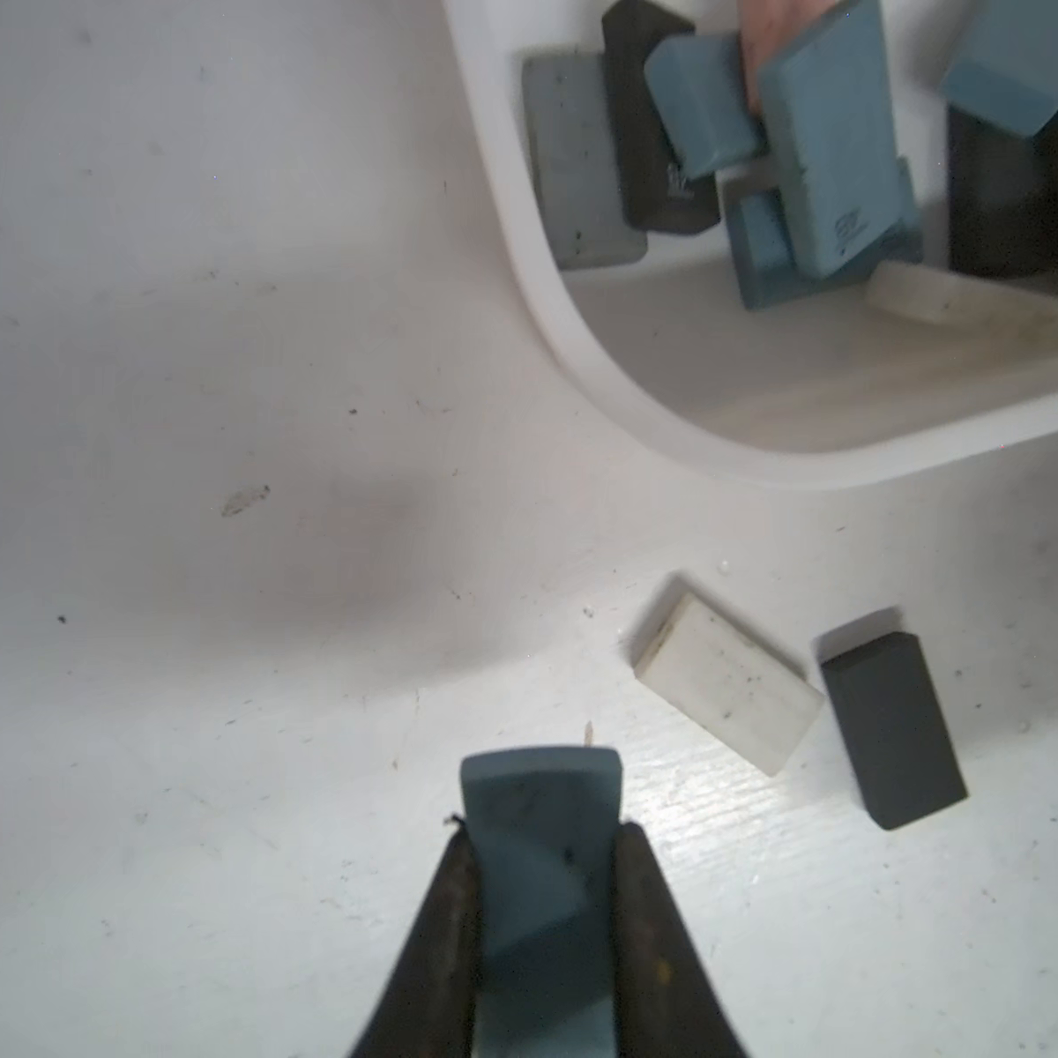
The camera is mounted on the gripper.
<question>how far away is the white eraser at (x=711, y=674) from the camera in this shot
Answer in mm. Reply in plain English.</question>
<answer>From where the picture was taken, the white eraser at (x=711, y=674) is about 151 mm away.</answer>
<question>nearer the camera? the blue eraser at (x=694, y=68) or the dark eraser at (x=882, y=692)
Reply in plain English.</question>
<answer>The nearer to the camera, of the blue eraser at (x=694, y=68) and the dark eraser at (x=882, y=692), is the blue eraser.</answer>
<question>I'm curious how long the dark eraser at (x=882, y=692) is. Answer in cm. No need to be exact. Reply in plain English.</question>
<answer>Physically, the dark eraser at (x=882, y=692) is about 5 cm in length.</answer>
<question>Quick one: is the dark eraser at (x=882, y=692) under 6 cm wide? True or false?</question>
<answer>true</answer>
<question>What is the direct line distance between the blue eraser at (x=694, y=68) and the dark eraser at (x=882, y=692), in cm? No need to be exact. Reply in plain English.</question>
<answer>The Euclidean distance from the blue eraser at (x=694, y=68) to the dark eraser at (x=882, y=692) measures 15 cm.</answer>
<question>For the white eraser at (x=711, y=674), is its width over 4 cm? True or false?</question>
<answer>false</answer>
